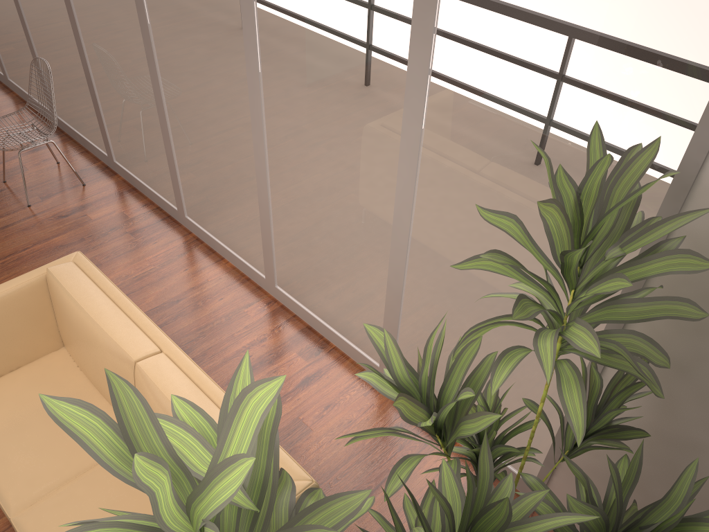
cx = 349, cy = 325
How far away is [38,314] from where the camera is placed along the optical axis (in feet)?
9.66

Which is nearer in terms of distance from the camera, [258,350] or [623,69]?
[623,69]

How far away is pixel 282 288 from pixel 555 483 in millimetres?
1966

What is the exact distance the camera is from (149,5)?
336 centimetres

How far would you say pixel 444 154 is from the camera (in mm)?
2328

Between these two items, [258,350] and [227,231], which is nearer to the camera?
[258,350]

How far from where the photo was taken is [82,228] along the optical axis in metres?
4.45

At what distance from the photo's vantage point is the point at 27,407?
2.79 m

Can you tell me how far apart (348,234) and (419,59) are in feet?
3.34

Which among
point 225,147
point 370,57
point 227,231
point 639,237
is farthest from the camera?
point 227,231

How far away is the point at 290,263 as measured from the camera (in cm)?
361

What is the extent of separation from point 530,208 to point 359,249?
105 cm

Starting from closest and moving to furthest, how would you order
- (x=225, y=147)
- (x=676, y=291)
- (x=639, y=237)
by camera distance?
(x=639, y=237) → (x=676, y=291) → (x=225, y=147)

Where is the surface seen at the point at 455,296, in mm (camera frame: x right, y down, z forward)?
(463, -128, 2670)

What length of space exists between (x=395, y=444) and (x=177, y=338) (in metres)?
1.48

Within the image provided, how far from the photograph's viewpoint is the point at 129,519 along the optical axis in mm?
1116

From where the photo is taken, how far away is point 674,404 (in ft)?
6.96

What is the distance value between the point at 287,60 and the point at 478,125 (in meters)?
1.05

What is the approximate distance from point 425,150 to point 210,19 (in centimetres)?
143

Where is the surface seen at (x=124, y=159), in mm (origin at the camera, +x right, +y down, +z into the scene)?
(-1738, -1280, 4721)

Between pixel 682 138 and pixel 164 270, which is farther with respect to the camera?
pixel 164 270

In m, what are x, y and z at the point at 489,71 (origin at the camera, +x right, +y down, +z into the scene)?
(0.46, -0.84, 2.01)

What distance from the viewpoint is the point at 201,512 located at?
85cm
